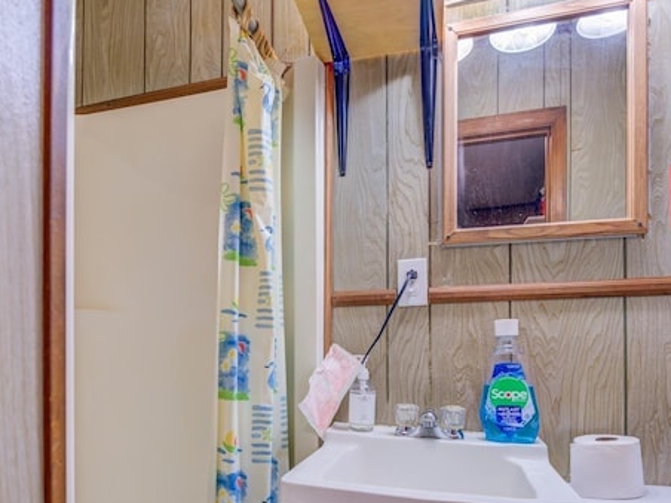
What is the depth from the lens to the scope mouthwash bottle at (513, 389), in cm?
95.9
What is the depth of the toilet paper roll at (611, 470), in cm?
83.2
